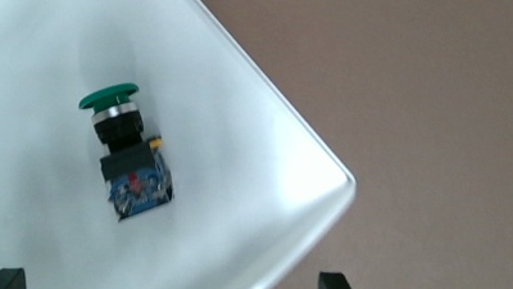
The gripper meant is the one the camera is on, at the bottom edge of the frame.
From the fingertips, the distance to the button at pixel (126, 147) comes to 0.15 m.
